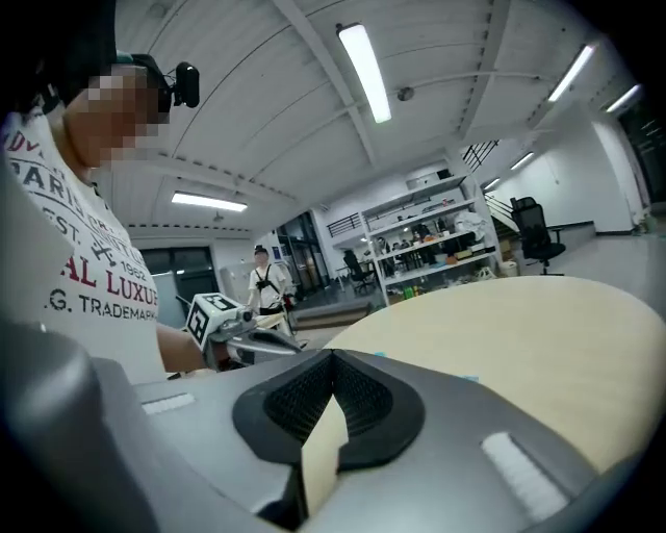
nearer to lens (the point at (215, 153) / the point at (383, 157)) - the point at (215, 153)
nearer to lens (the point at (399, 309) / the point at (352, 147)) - the point at (399, 309)
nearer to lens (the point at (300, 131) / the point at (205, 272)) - the point at (300, 131)
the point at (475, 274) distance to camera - 6.6 feet
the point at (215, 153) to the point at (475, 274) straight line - 13.4 feet
